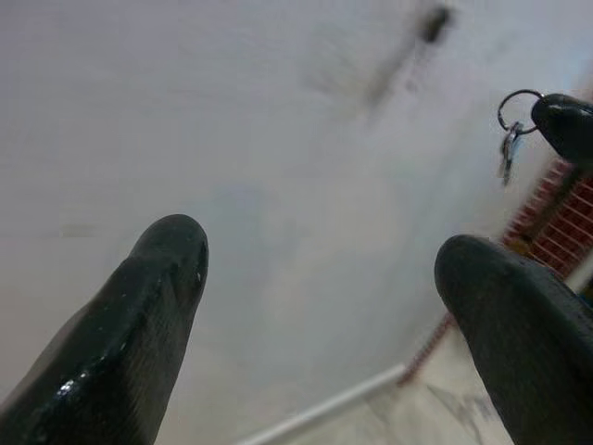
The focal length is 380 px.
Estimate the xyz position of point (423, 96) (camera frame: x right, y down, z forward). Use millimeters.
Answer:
(140, -145, 417)

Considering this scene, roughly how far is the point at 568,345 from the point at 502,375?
18mm

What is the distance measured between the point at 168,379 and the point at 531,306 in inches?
2.81

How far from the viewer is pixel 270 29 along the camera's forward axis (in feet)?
0.914

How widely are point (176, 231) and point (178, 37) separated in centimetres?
21.2

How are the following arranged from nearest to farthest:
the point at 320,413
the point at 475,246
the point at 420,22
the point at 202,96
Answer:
the point at 475,246 < the point at 202,96 < the point at 420,22 < the point at 320,413

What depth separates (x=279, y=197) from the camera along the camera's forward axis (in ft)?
1.308

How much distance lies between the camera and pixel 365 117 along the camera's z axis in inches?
15.35

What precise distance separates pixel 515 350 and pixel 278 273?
420 millimetres

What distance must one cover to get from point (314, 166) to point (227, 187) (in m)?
0.098

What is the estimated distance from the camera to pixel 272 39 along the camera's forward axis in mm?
285

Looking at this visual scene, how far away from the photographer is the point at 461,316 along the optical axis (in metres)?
0.091

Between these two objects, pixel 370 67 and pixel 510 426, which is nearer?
pixel 510 426

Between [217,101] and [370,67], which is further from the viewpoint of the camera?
[370,67]

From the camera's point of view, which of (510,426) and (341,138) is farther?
(341,138)

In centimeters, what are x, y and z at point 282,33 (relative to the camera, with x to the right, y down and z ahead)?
(-1.3, -14.9, 28.6)

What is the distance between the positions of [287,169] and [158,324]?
1.053ft

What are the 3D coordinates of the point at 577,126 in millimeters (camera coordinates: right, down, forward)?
(149, -54, 198)

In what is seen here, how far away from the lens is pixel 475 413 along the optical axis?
3.511 ft

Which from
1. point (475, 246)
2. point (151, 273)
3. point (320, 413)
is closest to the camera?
point (151, 273)

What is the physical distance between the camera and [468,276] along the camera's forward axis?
8.9 centimetres

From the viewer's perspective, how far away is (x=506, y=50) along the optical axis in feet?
1.469

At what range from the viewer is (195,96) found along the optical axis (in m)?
0.282
